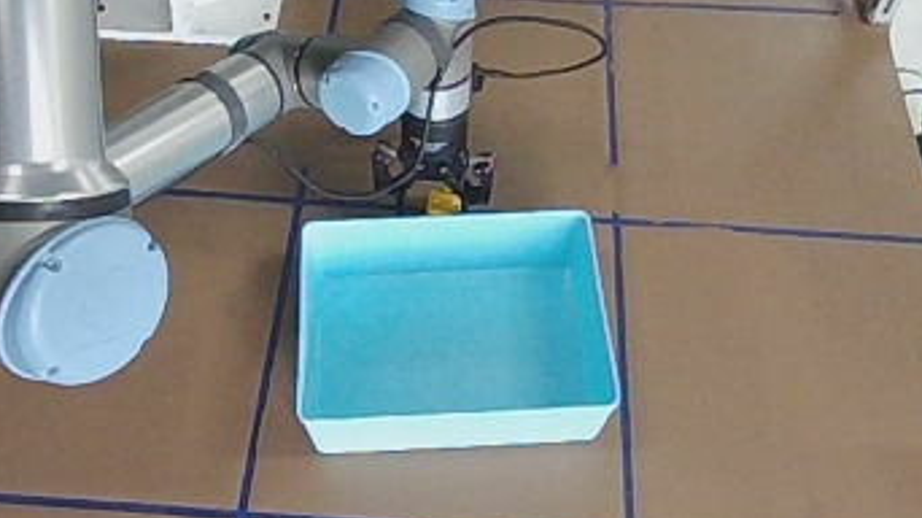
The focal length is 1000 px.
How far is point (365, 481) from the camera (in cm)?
104.7
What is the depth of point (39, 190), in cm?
63.2
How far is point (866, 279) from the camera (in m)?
1.19
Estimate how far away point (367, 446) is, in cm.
105.3
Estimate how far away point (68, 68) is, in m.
0.64
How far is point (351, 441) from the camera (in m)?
1.04
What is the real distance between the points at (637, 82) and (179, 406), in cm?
74.4
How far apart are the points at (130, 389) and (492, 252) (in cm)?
43.9
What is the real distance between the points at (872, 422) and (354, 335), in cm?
57.7
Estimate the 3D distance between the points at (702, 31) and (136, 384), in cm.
91.4
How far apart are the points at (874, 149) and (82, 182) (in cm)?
104.4
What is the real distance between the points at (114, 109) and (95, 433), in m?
0.47
